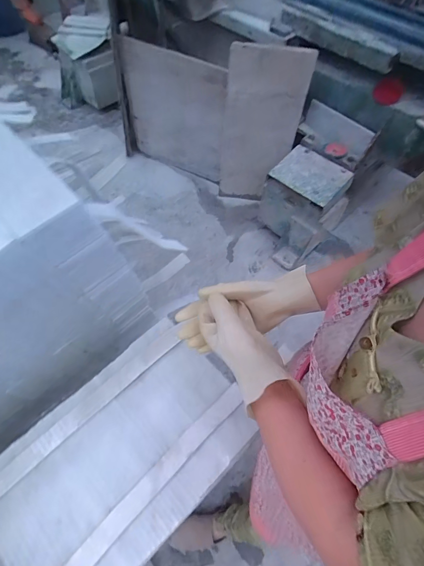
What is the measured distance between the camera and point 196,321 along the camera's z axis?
51.6cm

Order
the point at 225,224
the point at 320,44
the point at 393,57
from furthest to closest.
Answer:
the point at 225,224, the point at 320,44, the point at 393,57

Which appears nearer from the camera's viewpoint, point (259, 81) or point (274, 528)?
point (274, 528)

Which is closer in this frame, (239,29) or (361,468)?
(361,468)

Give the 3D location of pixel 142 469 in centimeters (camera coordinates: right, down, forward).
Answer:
(-12.7, 33.9, 59.7)

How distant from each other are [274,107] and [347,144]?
0.333 m

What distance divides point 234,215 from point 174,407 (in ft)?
3.969

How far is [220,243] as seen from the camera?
1589 mm

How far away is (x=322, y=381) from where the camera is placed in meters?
0.251

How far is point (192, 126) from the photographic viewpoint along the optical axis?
1610 millimetres

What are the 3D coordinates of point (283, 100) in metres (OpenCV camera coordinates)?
(0.289, -0.736, 1.329)

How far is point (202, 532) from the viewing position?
3.215 ft

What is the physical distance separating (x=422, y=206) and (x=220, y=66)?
121.4 centimetres

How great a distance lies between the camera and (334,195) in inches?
49.98

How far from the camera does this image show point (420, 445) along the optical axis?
18.9 cm

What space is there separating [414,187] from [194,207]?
1430 millimetres

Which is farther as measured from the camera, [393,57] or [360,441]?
[393,57]

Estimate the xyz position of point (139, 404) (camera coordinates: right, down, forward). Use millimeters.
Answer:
(-143, 241, 649)

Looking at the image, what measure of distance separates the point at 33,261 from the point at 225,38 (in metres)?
1.132

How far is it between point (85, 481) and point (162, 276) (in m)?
0.534

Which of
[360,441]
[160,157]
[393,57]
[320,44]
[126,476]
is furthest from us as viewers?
[160,157]

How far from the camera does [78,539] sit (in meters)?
0.540

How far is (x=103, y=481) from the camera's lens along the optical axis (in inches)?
22.76
